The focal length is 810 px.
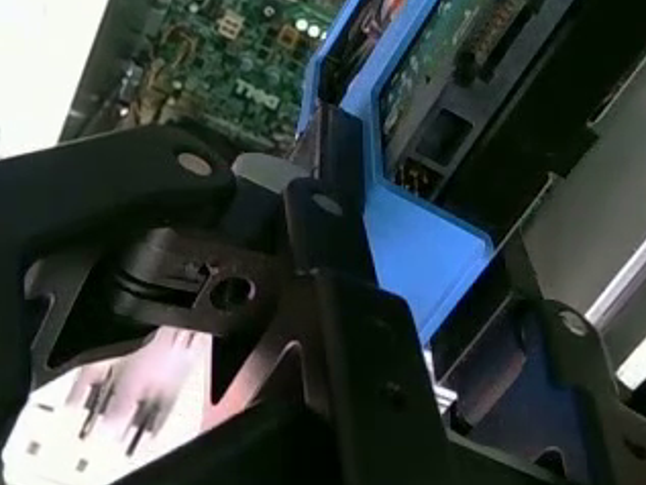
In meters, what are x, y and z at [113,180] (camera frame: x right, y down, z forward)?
(-0.025, -0.007, 0.098)

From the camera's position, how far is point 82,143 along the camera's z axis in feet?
0.33

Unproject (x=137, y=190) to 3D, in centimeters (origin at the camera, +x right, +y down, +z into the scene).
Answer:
(-2.2, -0.6, 9.8)

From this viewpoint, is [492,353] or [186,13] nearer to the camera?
[492,353]

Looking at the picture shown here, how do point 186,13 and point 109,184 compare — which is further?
point 186,13

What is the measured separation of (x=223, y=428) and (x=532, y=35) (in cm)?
7.9

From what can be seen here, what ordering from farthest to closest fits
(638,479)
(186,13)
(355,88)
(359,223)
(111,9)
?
(186,13)
(111,9)
(355,88)
(359,223)
(638,479)

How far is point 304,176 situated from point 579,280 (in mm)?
292

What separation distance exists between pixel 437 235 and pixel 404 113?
0.088ft

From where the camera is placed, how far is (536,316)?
122 mm

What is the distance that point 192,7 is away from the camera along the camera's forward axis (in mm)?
422

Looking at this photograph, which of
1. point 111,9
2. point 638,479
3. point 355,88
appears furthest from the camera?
point 111,9

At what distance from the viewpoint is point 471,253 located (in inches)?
5.05

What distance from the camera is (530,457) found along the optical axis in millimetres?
107

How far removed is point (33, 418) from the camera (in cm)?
61.6

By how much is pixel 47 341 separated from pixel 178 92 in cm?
37.8

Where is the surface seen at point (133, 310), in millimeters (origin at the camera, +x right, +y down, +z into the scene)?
(-24, 9, 103)

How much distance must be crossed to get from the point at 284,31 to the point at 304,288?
35.8cm

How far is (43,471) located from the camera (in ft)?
2.12

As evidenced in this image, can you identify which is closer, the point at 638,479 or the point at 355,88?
the point at 638,479

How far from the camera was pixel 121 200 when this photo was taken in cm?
9.5

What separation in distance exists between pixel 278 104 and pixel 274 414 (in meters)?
0.39

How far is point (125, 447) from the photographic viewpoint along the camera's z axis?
60.4cm
